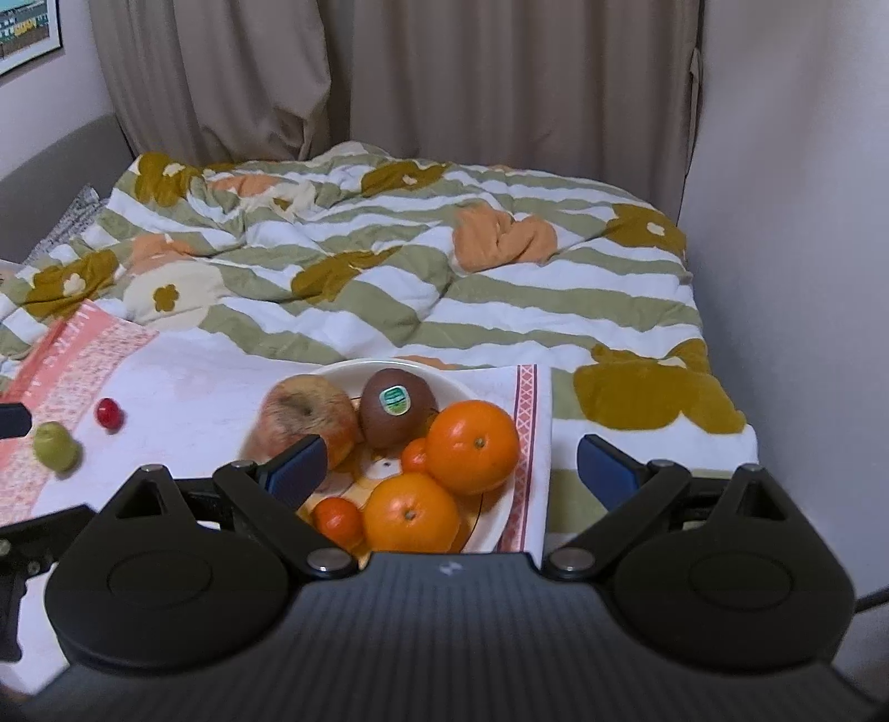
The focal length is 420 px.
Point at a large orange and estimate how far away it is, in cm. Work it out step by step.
Pixel: (473, 437)
Edges: (470, 400), (474, 494)
Apparent span = sqrt((474 - 470)^2 + (494 - 400)^2) = 94 px
True span ≈ 5.7 cm
Depth = focal length * true span / apparent span = 420 * 5.7 / 94 = 25.5 cm
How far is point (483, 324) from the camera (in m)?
0.693
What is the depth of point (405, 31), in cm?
100.1
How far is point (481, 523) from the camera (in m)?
0.251
